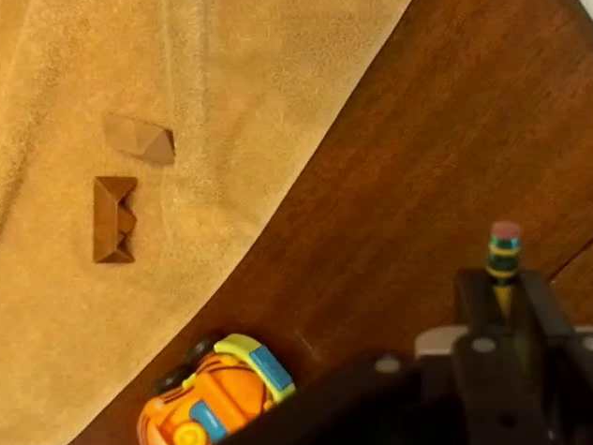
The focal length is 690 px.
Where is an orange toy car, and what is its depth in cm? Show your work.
Pixel: (214, 397)
Edge pixels: (139, 440), (269, 351)
Size in the image = sqrt((269 - 139)^2 + (440 - 351)^2) = 158 px
Actual size: about 10.6 cm
Distance from the camera = focal length * actual size / size in the image = 690 * 10.6 / 158 = 46.3 cm
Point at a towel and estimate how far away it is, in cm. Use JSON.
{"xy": [49, 7], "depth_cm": 46.0}
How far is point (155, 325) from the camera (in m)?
0.509
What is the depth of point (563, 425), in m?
0.130
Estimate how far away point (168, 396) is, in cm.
45.6
